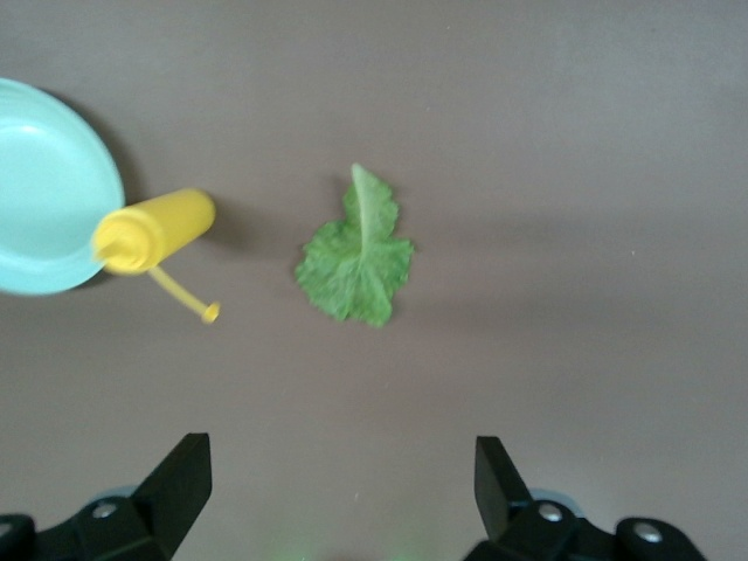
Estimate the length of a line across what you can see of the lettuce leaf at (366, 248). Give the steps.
Physical size: about 14.0 cm
Opposite edges: (328, 313), (395, 202)
Apparent size = sqrt((395 - 328)^2 + (313 - 202)^2) = 130 px
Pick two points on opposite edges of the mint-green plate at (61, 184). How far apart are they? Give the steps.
Physical size: about 18.0 cm
Opposite edges: (61, 103), (61, 290)
Apparent size = 290 - 103 = 187 px
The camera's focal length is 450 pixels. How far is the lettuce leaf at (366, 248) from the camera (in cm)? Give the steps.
Distance from the camera = focal length * physical size / apparent size = 450 * 14.0 / 130 = 48.5 cm
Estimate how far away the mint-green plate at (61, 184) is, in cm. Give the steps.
Distance from the camera = focal length * physical size / apparent size = 450 * 18.0 / 187 = 43.3 cm
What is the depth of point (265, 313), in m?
0.498
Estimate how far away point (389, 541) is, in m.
0.613
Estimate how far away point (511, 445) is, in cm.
57.1
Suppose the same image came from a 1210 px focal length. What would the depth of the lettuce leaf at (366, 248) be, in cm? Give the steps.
Distance from the camera = focal length * physical size / apparent size = 1210 * 14.0 / 130 = 130.3 cm
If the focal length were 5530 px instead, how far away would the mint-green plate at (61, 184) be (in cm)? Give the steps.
Distance from the camera = focal length * physical size / apparent size = 5530 * 18.0 / 187 = 532.3 cm
